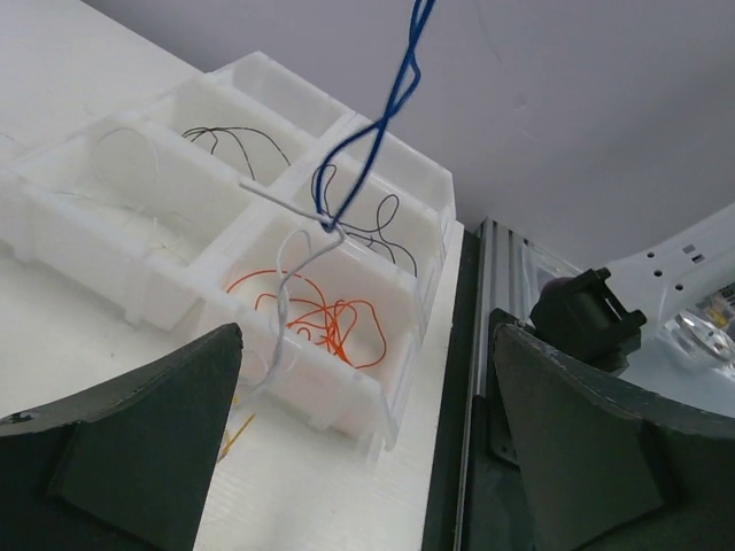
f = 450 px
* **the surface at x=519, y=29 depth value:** 553mm
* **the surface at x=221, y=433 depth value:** 131mm
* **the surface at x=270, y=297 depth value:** 401mm
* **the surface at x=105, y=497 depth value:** 74mm
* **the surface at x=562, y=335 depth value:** 388mm
